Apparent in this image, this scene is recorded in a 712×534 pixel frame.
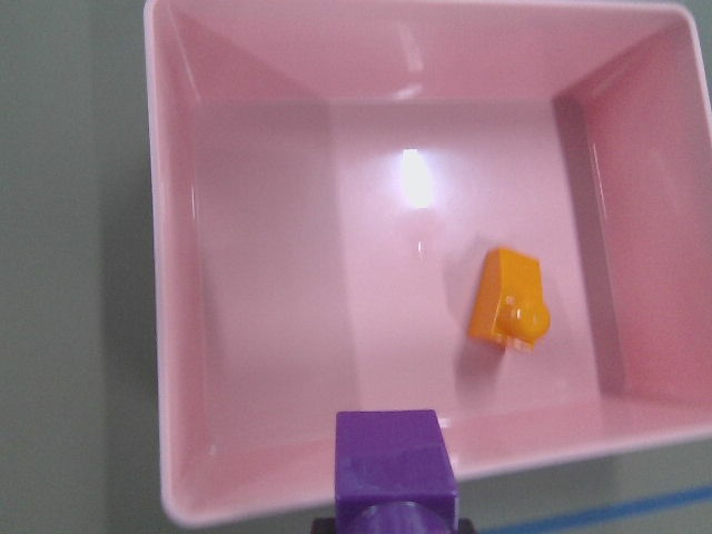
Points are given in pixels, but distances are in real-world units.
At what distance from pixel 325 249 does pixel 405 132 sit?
0.348ft

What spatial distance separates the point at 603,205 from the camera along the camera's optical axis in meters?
0.406

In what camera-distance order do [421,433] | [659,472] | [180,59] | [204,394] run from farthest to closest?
[659,472] > [204,394] > [180,59] > [421,433]

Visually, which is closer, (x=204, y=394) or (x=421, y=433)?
(x=421, y=433)

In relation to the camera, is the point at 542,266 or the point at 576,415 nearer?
the point at 576,415

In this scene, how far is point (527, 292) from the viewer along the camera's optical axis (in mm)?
361

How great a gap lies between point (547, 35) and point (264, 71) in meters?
0.187

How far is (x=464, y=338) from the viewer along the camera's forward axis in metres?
0.374

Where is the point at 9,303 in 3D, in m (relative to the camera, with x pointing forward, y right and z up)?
(0.323, -0.218, -0.021)

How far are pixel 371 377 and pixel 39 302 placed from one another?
22.0cm

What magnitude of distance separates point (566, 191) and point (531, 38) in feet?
0.396

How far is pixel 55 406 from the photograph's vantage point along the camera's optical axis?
1.055 feet

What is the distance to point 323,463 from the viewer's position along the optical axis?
12.18 inches

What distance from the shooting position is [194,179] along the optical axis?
34.7 cm

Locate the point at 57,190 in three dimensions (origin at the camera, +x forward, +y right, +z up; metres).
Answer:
(0.335, -0.194, 0.051)

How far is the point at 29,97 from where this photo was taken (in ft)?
1.109

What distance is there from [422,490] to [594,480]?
0.313m

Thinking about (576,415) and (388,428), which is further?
(576,415)

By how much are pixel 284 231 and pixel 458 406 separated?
6.87 inches

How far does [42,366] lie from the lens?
323mm

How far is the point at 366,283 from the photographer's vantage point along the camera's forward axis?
1.199 feet

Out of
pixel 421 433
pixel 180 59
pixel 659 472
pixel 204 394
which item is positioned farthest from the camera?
pixel 659 472

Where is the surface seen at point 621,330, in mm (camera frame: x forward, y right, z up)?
(395, 202, -47)
